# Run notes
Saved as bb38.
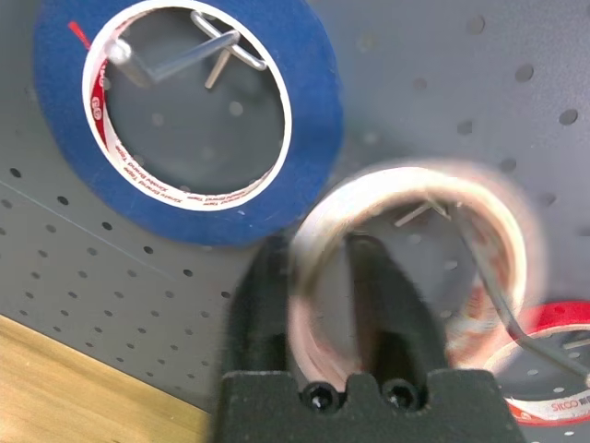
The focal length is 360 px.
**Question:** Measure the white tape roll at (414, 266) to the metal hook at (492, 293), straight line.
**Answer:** about 3.5cm

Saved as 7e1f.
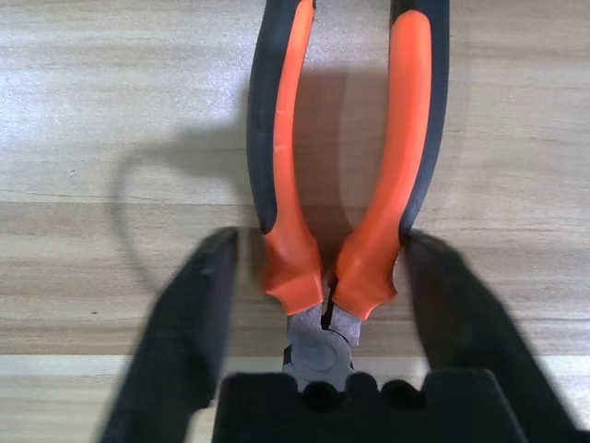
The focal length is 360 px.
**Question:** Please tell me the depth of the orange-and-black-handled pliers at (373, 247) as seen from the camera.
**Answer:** about 11.1cm

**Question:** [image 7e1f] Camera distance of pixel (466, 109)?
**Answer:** about 12.1cm

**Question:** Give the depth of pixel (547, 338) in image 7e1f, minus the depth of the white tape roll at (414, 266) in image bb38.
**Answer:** -4.1cm

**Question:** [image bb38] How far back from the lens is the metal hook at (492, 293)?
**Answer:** about 15.7cm

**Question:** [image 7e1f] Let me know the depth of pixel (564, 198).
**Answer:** about 12.6cm

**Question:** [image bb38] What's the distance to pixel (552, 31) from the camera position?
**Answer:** about 11.8cm

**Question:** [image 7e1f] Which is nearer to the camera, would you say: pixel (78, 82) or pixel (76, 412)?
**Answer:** pixel (78, 82)

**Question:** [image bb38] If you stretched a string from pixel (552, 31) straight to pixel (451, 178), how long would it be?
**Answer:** about 5.5cm

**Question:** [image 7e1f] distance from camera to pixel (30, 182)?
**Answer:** about 12.7cm

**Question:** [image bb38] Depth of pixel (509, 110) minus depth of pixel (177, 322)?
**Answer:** about -9.7cm

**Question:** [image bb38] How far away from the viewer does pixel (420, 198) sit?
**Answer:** about 14.5cm

